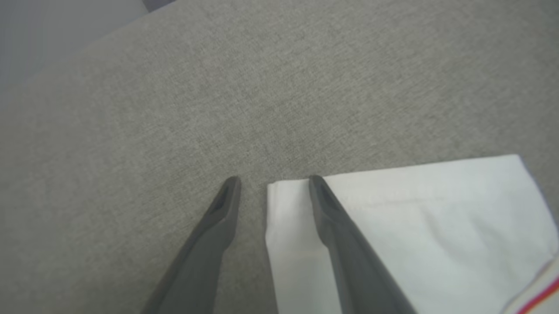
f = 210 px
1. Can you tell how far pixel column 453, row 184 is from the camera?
Approx. 9.9 centimeters
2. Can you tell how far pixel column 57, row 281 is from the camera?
Approx. 8.1 centimeters
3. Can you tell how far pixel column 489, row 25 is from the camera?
Approx. 12.5 centimeters
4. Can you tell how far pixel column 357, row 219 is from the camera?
Approx. 9.6 centimeters
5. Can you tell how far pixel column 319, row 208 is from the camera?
Approx. 8.2 centimeters
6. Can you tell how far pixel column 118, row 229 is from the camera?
Approx. 8.7 centimeters
